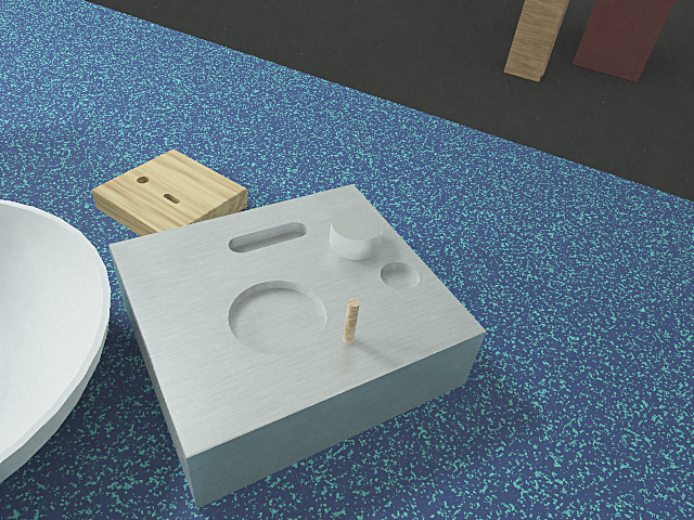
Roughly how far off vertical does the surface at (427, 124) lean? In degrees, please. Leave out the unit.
90
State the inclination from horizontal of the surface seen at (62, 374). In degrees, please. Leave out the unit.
39
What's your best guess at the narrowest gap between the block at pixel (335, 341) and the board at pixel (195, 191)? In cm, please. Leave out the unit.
3
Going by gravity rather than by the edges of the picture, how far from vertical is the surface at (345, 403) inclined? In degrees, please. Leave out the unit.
0
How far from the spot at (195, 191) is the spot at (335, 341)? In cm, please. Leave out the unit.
17
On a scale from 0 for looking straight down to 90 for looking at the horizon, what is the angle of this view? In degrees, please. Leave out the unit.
47
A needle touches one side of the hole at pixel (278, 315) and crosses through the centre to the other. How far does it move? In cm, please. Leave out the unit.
4
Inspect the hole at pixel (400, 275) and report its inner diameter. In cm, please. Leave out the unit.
2
